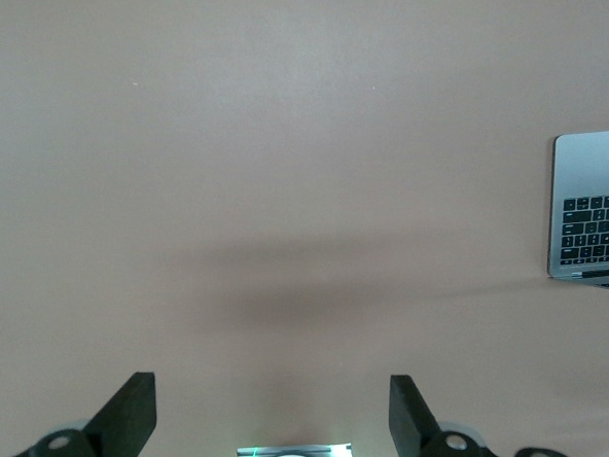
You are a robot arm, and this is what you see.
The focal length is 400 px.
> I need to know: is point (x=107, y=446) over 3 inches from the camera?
yes
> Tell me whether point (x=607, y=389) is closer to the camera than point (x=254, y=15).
no
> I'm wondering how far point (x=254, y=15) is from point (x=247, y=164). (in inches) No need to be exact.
8
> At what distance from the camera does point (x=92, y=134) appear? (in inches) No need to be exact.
22
